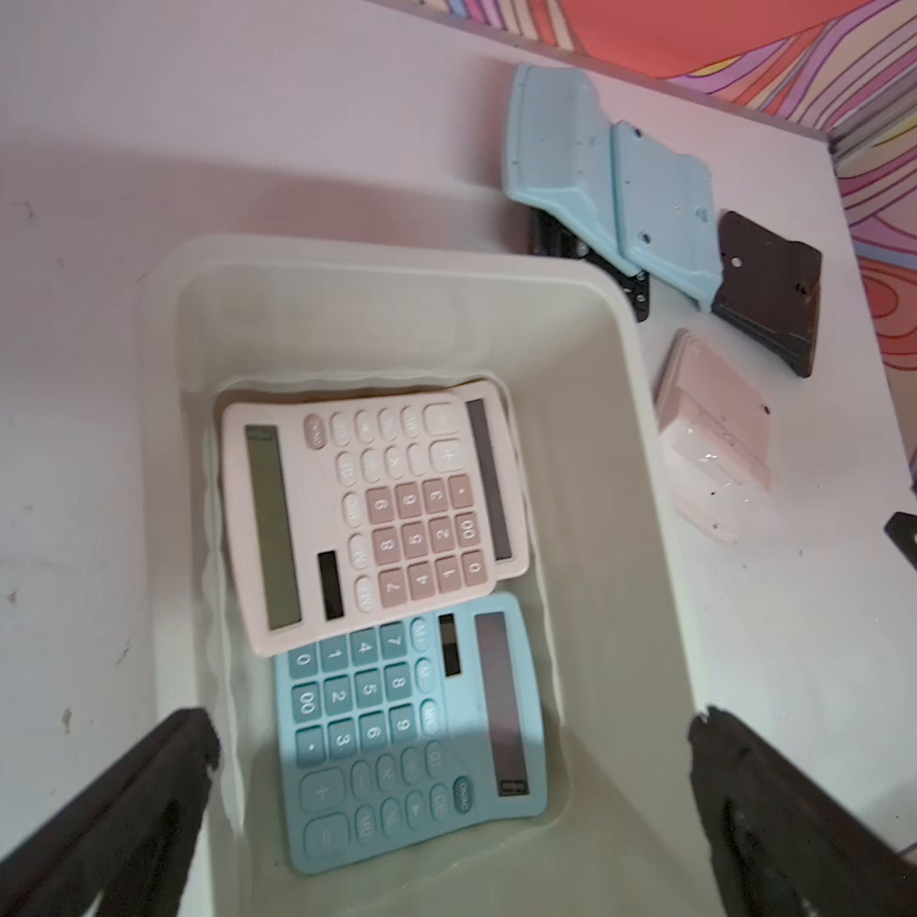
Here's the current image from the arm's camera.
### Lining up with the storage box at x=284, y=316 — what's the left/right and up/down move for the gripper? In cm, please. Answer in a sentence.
Correction is 7.0 centimeters to the left and 3.6 centimeters up.

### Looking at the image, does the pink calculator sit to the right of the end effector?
No.

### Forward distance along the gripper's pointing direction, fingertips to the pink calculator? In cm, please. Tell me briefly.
Still 17.5 centimeters.

